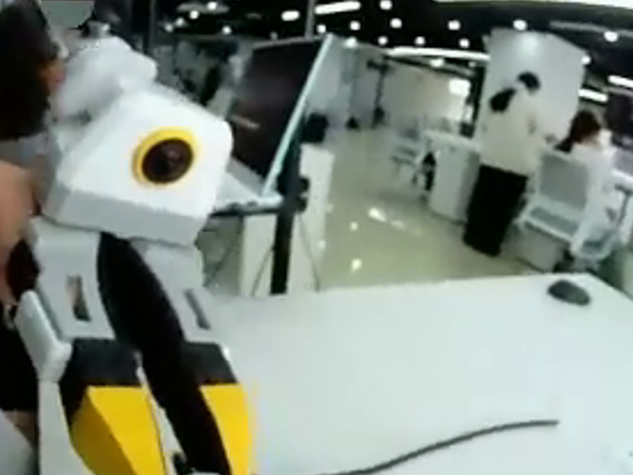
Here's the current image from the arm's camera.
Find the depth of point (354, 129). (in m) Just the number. 5.82
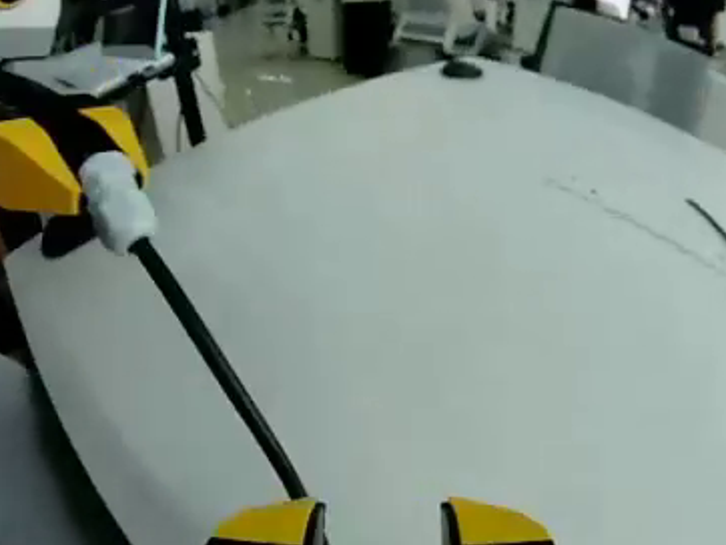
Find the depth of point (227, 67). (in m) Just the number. 3.90
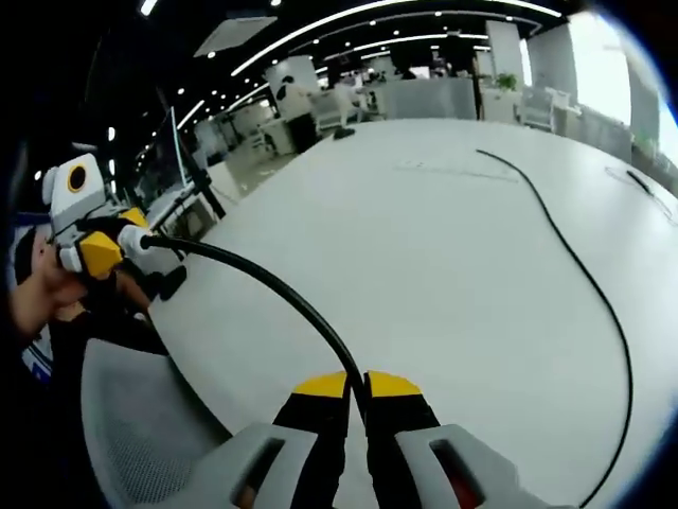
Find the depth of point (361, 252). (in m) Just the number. 0.32
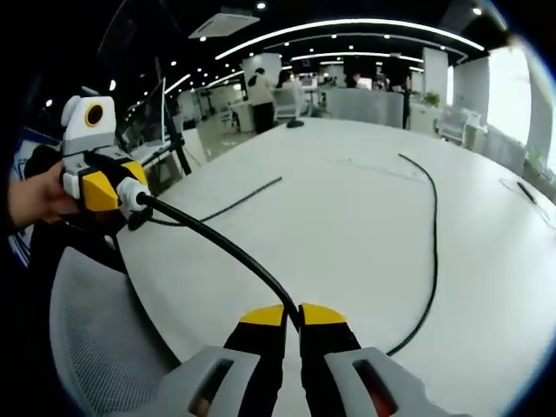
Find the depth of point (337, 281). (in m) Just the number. 0.23
